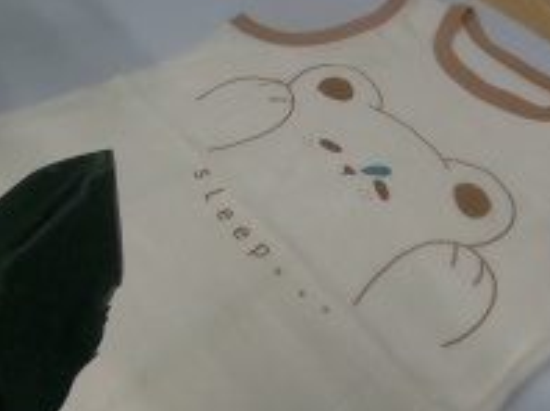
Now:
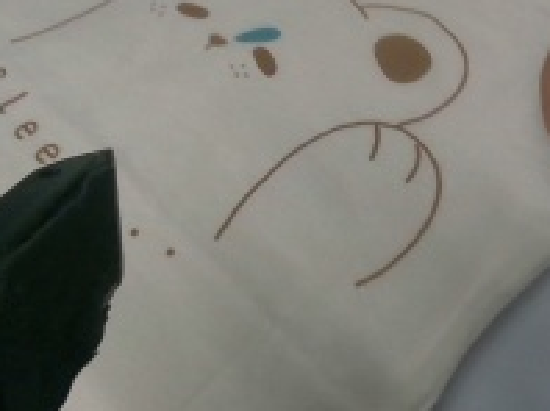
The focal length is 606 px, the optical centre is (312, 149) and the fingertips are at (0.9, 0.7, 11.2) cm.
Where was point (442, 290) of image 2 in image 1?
[496, 356]
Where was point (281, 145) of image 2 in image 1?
[393, 249]
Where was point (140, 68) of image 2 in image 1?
[298, 182]
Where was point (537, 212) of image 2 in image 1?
out of view
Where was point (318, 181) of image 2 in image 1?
[417, 276]
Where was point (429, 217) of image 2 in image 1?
[488, 309]
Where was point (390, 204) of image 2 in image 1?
[463, 297]
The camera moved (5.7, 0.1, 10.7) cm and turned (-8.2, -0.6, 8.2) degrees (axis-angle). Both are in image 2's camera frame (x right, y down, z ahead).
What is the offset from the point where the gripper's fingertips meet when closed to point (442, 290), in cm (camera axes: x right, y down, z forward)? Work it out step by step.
Match in image 1: (496, 356)
Lens distortion: small
Without the rotation = (496, 356) rotated by (8.2, 0.6, -8.2) degrees = (517, 236)
Parallax in x = 517 − 442 = 75 px
Pixels from centre = 517 − 312 = 205 px
Depth = (focal length × move right − pixels from centre × move ahead) / parallax = (606 × 5.7 − 205 × 10.7) / 75 = (3454.2 − 2193.5) / 75 = 1260.7 / 75 = 16.8 cm
Right of the camera = (x − centre x) × depth / focal length = (442 − 312) × 16.8 / 606 = 3.6 cm
Down from the camera = (y − centre y) × depth / focal length = (290 − 149) × 16.8 / 606 = 3.9 cm
From the fingertips = (right, down, depth) − fingertips = (3.6, 3.9, 16.8) − (0.9, 0.7, 11.2) = (2.7, 3.2, 5.6) cm
If I closed now, would that point be between the fingertips? no
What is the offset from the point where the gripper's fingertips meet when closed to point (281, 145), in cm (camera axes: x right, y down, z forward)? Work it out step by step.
Match in image 1: (393, 249)
Lens distortion: small
Without the rotation = (393, 249) rotated by (8.2, 0.6, -8.2) degrees = (406, 149)
Parallax in x = 406 − 281 = 125 px
Pixels from centre = 406 − 312 = 94 px
Depth = (focal length × move right − pixels from centre × move ahead) / parallax = (606 × 5.7 − 94 × 10.7) / 125 = (3454.2 − 1005.8) / 125 = 2448.4 / 125 = 19.6 cm
Right of the camera = (x − centre x) × depth / focal length = (281 − 312) × 19.6 / 606 = -1.0 cm
Down from the camera = (y − centre y) × depth / focal length = (145 − 149) × 19.6 / 606 = -0.1 cm
From the fingertips = (right, down, depth) − fingertips = (-1.0, -0.1, 19.6) − (0.9, 0.7, 11.2) = (-1.9, -0.8, 8.4) cm
If I closed now, would that point be between the fingertips? no
